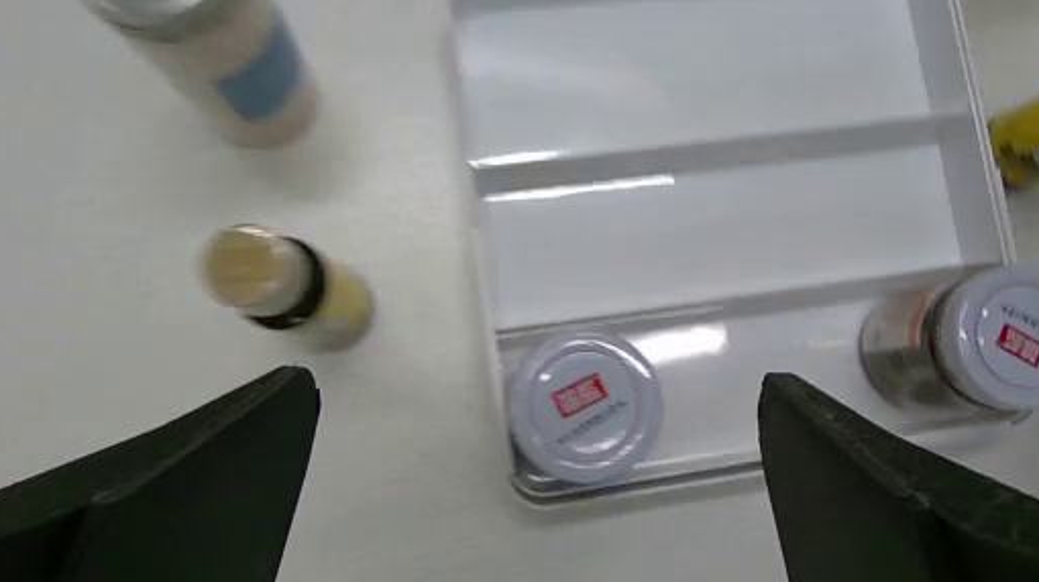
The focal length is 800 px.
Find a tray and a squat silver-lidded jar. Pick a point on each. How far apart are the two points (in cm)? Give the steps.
Tray: at (728, 147), depth: about 43.4 cm
Squat silver-lidded jar: at (999, 340), depth: about 33.3 cm
Offset in the image plane: about 13.7 cm
Depth offset = 43.4 - 33.3 = 10.1 cm
Total distance = sqrt(offset in the image plane^2 + depth offset^2) = sqrt(13.7^2 + 10.1^2) = 17.0 cm
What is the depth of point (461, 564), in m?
0.403
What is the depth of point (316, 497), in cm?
39.9
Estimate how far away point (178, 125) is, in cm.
41.1
